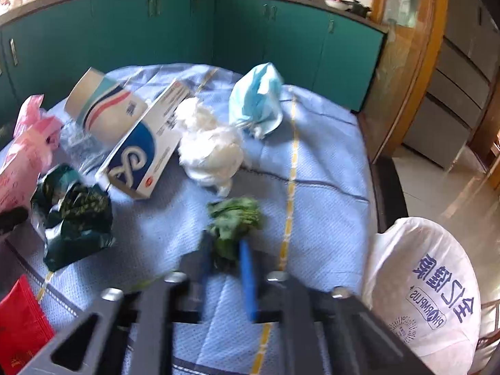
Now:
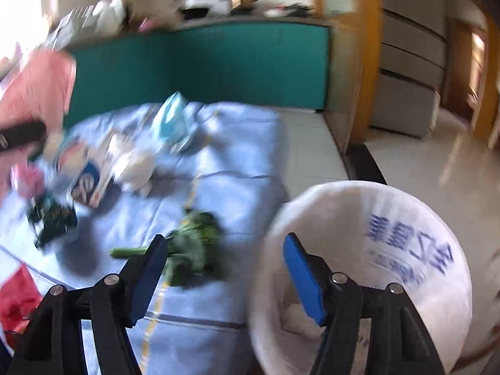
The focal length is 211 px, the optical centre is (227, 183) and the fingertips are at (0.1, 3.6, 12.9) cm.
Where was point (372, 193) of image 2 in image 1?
[435, 234]
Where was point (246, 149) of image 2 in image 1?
[339, 155]
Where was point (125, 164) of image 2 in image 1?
[210, 147]
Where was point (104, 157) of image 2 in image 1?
[162, 123]
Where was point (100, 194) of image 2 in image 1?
[154, 179]
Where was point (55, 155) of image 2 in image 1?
[85, 104]
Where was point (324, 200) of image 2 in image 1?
[404, 236]
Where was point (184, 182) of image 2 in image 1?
[277, 184]
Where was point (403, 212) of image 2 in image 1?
[449, 257]
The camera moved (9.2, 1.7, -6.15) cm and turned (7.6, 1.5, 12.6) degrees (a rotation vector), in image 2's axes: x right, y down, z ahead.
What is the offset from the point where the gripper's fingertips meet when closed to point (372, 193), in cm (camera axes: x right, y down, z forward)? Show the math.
In image 1: (435, 234)
Lens distortion: too large to triangulate
Estimated depth ~ 23.1 cm
Right of the camera ~ 19.3 cm
Down from the camera ~ 1.3 cm
From the fingertips = (right, down, depth) - fingertips = (19.3, 1.3, 23.1) - (0.1, 3.6, 12.9) = (19.2, -2.3, 10.2) cm
Between the fingers? no
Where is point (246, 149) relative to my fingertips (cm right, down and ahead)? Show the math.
In image 1: (339, 155)
Lens distortion: too large to triangulate
Estimated depth ~ 28.7 cm
Right of the camera ~ 2.6 cm
Down from the camera ~ -4.8 cm
From the fingertips = (right, down, depth) - fingertips = (2.6, -4.8, 28.7) - (0.1, 3.6, 12.9) = (2.5, -8.4, 15.8) cm
Between the fingers? no
